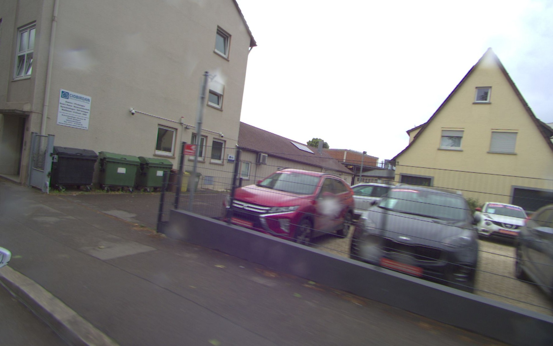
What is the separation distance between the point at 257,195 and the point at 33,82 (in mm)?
9244

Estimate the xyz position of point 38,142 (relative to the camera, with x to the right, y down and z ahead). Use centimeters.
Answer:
(-804, -122, 956)

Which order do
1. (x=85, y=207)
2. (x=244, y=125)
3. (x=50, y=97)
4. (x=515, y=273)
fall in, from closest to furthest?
(x=515, y=273)
(x=85, y=207)
(x=50, y=97)
(x=244, y=125)

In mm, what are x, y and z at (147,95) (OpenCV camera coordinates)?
(-5800, -3659, 12688)

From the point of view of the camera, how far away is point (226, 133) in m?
17.3

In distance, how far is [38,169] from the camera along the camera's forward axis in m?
9.09

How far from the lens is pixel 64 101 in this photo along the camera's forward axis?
10103 millimetres

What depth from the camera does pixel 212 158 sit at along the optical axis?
742 inches

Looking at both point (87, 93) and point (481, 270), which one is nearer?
point (481, 270)

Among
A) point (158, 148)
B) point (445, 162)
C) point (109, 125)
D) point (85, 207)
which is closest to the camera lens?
point (85, 207)

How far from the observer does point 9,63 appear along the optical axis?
10.7 meters

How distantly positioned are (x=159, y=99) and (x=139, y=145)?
231cm

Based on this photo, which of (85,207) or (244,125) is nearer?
(85,207)

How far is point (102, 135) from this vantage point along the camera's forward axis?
1135 cm

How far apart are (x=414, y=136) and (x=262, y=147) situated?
41.0 feet

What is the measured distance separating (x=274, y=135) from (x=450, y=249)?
30278mm

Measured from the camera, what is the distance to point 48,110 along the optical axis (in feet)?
32.0

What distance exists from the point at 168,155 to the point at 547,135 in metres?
20.3

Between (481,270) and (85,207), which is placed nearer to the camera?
(481,270)

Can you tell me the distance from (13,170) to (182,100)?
23.9 ft

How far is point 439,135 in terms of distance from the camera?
18.2 m

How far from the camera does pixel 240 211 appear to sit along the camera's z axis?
17.3 feet

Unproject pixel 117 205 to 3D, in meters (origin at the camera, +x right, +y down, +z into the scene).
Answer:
(-4.83, 0.71, 8.59)
